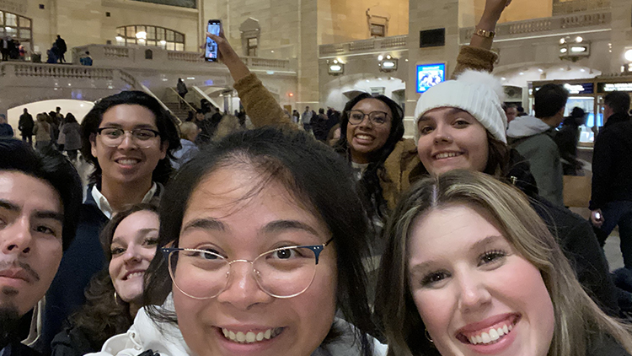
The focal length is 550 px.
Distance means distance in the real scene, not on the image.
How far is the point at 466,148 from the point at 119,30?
99.6 feet

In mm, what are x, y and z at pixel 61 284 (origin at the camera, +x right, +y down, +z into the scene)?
(-1050, 440, 2257)

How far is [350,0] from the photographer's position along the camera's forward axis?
25.7 metres

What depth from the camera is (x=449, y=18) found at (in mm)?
19678

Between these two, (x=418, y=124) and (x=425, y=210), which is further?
(x=418, y=124)

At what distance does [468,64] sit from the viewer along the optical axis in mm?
2766

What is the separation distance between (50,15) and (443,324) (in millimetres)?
30285

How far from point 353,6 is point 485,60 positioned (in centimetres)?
2426

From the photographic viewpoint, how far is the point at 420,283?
1.38 metres

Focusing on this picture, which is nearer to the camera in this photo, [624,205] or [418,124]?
[418,124]

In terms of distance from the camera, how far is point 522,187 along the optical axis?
2.30m

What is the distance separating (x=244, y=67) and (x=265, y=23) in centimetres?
2454

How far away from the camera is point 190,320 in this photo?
3.57ft

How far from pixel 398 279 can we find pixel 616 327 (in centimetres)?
66

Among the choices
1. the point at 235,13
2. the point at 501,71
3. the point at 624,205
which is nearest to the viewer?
the point at 624,205

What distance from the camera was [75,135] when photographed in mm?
10958

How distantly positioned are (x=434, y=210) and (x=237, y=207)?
579 millimetres

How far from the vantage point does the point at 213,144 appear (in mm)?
1255

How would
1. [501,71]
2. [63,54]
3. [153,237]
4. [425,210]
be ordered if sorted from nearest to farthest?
1. [425,210]
2. [153,237]
3. [501,71]
4. [63,54]

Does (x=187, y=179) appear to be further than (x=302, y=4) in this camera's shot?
No

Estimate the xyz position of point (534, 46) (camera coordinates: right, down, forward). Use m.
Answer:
(7.12, -4.26, 17.72)

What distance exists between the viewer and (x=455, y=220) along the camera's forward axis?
4.54 feet

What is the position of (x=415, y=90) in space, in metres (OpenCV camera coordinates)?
(3.88, -3.38, 21.16)
